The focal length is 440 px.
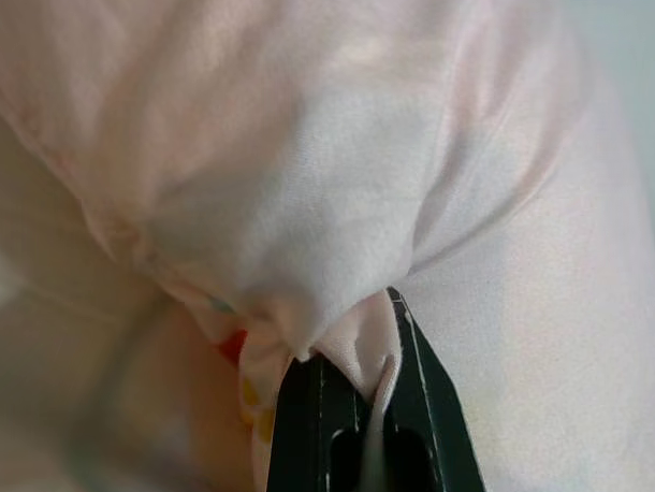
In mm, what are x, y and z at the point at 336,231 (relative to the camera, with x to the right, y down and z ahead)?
(1, -2, 70)

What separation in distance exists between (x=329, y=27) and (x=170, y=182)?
0.122ft

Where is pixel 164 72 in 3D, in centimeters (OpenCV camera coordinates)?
(-2.8, -3.0, 7.6)

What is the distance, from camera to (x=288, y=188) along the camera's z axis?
6.8 cm

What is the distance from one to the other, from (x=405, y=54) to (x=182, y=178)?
0.048 m

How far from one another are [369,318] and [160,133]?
0.152 feet

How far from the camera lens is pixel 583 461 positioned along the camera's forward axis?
10.9cm

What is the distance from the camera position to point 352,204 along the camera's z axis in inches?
2.73

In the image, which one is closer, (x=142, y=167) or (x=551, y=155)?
(x=142, y=167)

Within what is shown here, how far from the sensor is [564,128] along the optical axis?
0.131 metres

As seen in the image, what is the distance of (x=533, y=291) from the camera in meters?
0.116

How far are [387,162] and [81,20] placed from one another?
2.52 inches

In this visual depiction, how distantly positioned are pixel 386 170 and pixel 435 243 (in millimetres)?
43

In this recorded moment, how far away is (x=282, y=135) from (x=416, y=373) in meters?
0.045

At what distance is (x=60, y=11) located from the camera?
0.274 ft

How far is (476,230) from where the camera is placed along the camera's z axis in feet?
0.366

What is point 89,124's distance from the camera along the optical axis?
0.083 metres

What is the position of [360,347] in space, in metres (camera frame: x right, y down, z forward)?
(0.005, 0.016, 0.069)

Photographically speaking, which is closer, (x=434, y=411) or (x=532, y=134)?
(x=434, y=411)

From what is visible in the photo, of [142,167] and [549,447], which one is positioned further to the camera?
[549,447]

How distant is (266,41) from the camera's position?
0.241ft
